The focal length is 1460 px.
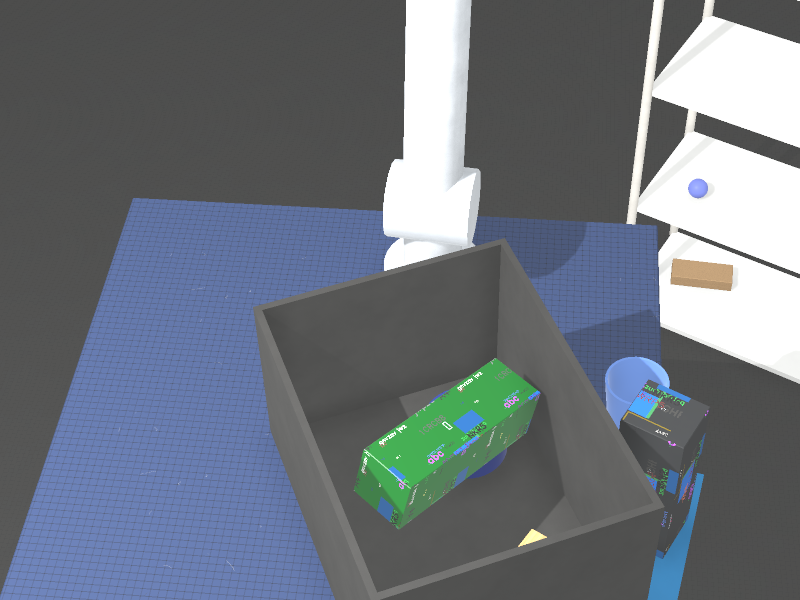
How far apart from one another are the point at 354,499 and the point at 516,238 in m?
0.481

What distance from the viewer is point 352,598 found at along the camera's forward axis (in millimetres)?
1464

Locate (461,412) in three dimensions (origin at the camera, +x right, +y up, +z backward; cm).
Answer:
(6.8, -12.4, -160.2)

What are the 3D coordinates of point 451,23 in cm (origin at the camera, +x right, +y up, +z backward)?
(5.8, 31.3, -165.0)

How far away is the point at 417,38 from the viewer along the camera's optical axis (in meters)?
1.669

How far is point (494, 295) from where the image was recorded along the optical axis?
172.2cm

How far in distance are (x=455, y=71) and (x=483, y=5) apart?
2327 millimetres

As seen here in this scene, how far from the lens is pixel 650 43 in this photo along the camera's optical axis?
8.680 ft

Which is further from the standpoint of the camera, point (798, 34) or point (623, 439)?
point (798, 34)

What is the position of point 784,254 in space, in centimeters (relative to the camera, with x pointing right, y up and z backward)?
(74.9, 8.9, -283.9)

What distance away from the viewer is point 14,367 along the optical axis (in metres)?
3.096

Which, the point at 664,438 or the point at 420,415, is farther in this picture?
the point at 420,415

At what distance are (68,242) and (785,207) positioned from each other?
159.6 centimetres

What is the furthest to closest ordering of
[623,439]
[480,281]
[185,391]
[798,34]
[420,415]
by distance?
[798,34]
[185,391]
[480,281]
[420,415]
[623,439]

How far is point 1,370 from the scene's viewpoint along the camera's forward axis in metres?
3.091

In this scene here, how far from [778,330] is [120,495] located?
5.916 feet

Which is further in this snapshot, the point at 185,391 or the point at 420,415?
the point at 185,391

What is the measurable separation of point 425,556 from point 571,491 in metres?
0.182

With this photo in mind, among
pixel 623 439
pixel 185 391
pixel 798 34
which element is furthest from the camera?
pixel 798 34

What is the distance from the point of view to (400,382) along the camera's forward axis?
5.821ft

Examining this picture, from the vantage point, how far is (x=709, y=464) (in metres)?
2.878

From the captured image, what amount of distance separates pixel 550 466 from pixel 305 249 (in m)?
0.485

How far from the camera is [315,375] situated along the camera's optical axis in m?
1.710
